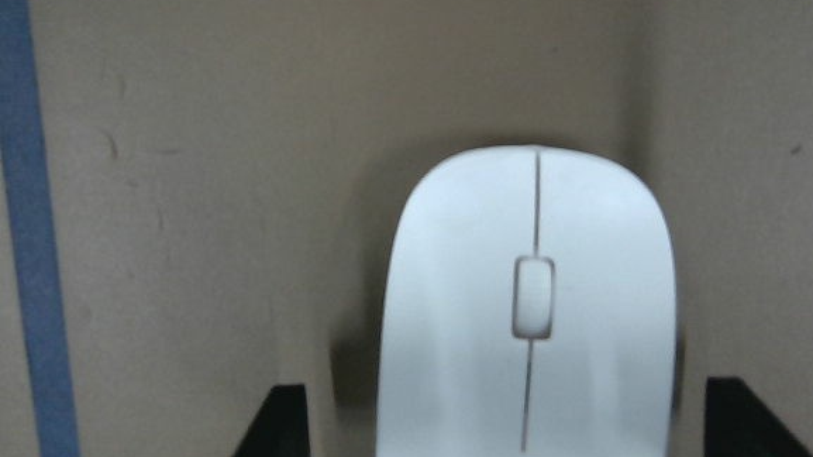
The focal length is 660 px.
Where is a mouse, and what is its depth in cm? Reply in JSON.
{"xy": [527, 357], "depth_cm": 13.1}
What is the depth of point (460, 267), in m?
0.130
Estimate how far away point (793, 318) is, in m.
0.148
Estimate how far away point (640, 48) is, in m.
0.137
